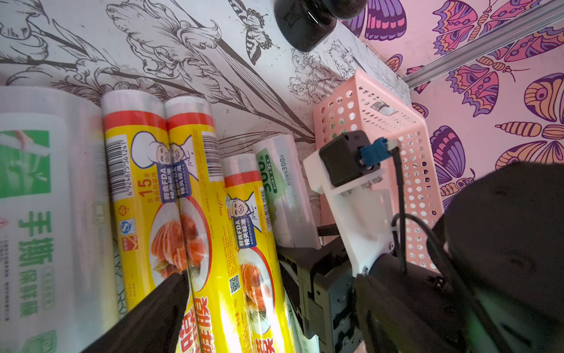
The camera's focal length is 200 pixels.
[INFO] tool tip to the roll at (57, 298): 10.8 cm
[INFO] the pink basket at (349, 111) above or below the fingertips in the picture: above
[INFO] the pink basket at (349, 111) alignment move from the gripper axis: 9.9 cm to the right, then 4.0 cm up
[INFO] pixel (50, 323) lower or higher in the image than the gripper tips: lower
